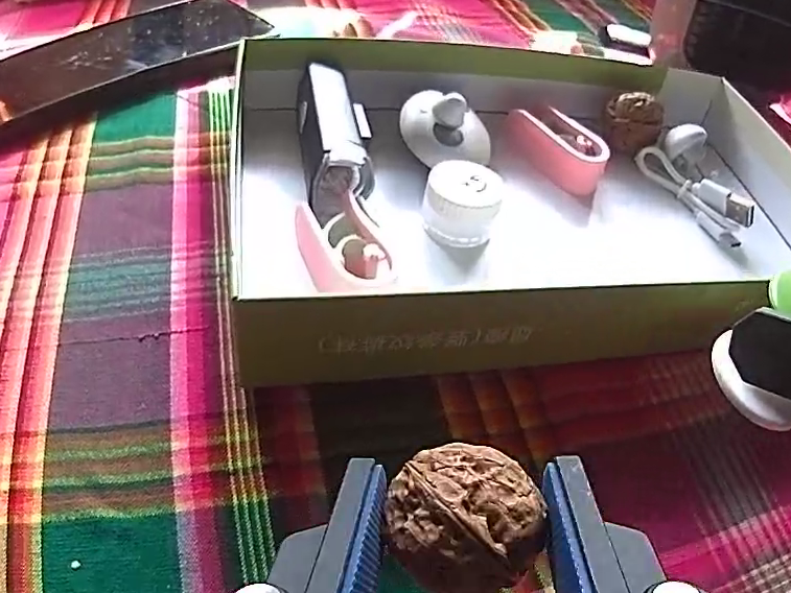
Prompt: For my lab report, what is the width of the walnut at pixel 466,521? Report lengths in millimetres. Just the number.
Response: 27

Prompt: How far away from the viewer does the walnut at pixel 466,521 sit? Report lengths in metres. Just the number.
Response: 0.102

